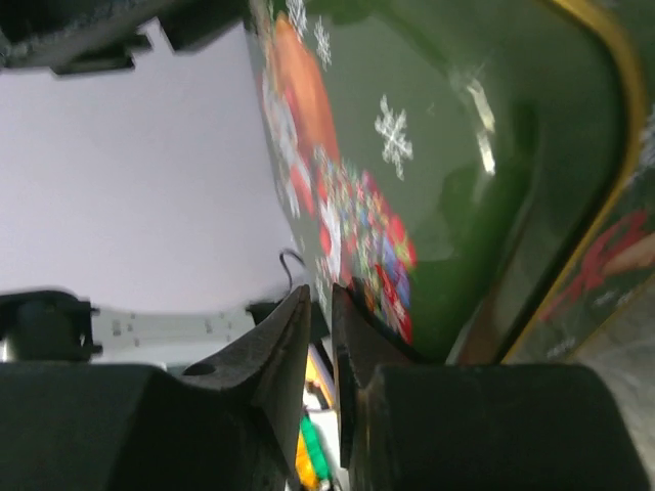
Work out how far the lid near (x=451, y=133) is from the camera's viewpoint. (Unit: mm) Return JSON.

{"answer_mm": 52}

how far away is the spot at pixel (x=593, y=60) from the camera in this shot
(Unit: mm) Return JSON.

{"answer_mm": 45}

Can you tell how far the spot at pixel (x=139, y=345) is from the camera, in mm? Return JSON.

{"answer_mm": 433}

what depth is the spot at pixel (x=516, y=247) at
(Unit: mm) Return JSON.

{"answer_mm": 53}

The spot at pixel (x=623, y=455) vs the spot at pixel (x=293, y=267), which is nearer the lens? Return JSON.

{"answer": "spot at pixel (x=623, y=455)"}

